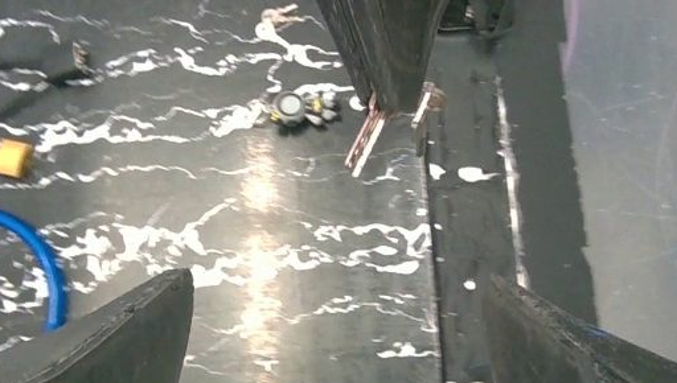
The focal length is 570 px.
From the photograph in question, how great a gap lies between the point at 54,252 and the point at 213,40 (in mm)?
227

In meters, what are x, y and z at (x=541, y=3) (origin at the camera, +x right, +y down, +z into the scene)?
(0.179, -0.166, 0.508)

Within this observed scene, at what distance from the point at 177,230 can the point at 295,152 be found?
116 millimetres

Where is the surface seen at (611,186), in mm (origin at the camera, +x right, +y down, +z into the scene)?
(220, -4, 457)

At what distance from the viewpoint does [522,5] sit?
0.51 metres

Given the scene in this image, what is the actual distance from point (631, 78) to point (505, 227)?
0.17 meters

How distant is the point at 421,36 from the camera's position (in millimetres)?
165

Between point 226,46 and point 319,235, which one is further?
point 226,46

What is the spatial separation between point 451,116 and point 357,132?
0.08 metres

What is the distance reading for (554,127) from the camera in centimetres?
47.4

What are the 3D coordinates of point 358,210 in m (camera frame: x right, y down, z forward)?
(0.017, 0.016, 0.464)

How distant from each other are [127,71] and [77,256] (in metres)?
0.17

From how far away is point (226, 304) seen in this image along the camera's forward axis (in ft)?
1.47

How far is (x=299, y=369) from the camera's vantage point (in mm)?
431

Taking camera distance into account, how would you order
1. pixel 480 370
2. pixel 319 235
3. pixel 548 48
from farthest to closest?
pixel 548 48 > pixel 319 235 > pixel 480 370

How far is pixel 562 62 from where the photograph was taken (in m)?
0.49

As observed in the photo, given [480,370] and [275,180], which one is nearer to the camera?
[480,370]

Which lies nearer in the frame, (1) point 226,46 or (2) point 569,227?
(2) point 569,227

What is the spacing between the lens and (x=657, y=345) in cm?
42.1

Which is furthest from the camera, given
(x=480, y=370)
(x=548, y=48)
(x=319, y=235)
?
(x=548, y=48)

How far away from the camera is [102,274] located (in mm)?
461

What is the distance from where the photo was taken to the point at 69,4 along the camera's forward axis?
1.752 feet

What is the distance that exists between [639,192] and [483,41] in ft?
0.59
